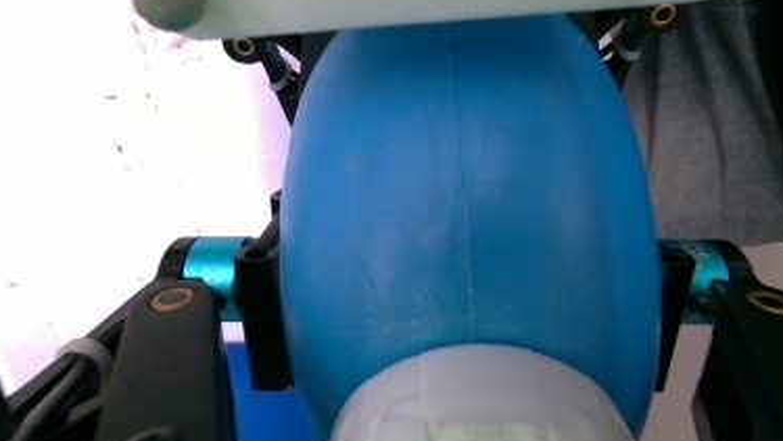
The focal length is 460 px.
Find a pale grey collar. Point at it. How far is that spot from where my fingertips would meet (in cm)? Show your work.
Where the fingertips would meet: pixel (441, 235), depth ≈ 11.4 cm
Pale grey collar: pixel (483, 414), depth ≈ 5.5 cm
Forward = object depth − fingertip depth = 5.5 − 11.4 = -5.9 cm
Right of the fingertips ≈ 0.0 cm
Down from the fingertips ≈ 1.8 cm
Total distance = √(forward² + right² + down²) = √((-5.9)² + 0.0² + 1.8²) = 6.2 cm
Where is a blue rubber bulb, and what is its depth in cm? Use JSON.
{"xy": [466, 214], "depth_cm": 6.9}
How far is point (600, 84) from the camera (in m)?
0.08
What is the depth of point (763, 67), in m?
0.32
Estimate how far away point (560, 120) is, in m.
0.07
